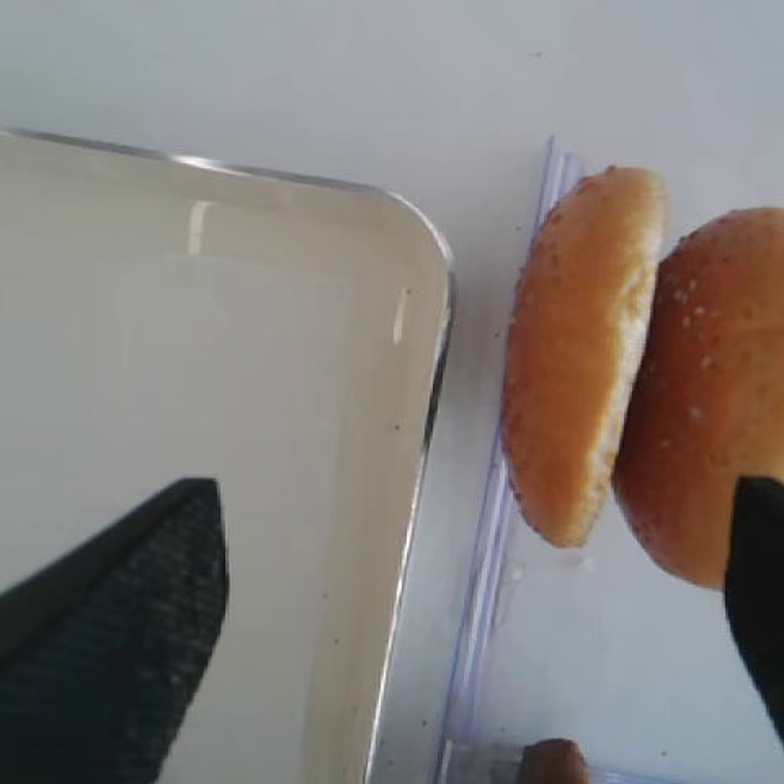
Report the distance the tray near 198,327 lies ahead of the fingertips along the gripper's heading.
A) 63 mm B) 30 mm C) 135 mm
C
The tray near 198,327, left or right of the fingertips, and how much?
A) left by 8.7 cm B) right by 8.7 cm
A
